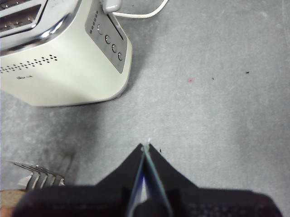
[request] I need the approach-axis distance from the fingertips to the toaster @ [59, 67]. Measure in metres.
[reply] About 0.173 metres.
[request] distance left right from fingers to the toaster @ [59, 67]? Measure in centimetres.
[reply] Left: 12.5 centimetres.
